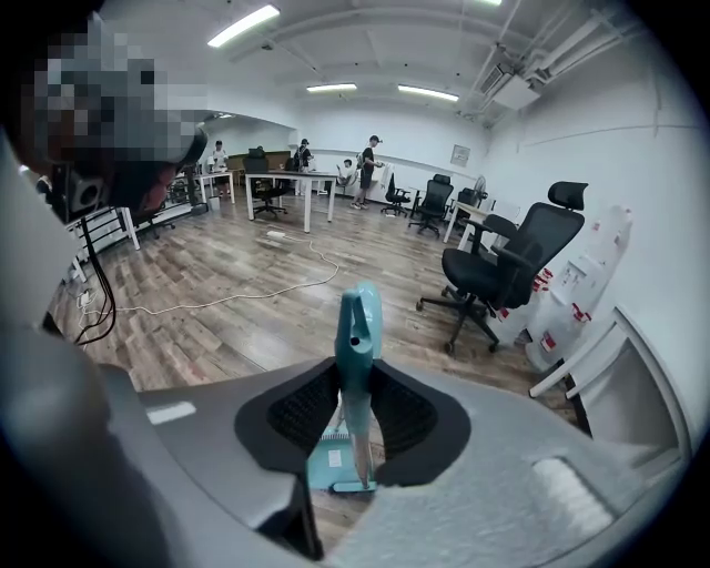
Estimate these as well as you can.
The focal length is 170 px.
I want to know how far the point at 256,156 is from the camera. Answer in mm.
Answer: 2165 mm.
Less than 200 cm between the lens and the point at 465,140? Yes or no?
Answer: No.
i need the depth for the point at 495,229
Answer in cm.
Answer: 134.0 cm.
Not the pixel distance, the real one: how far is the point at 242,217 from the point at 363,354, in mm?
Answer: 3251 mm.
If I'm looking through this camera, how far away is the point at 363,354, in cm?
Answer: 8.3 cm.
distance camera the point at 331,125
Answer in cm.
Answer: 391.9 cm.
